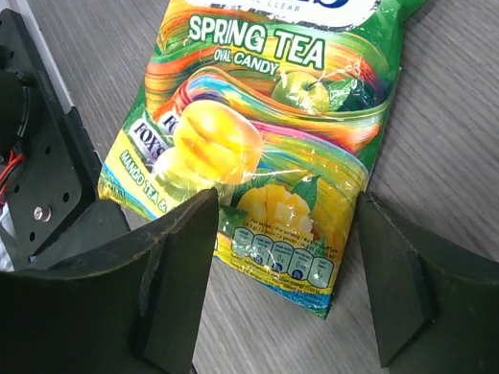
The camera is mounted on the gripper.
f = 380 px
forward gap from the gripper tips along the approach axis to the bag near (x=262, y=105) (centimeters)	3.2
the bag L-R distance from jaws (centimeters)	left 0.9
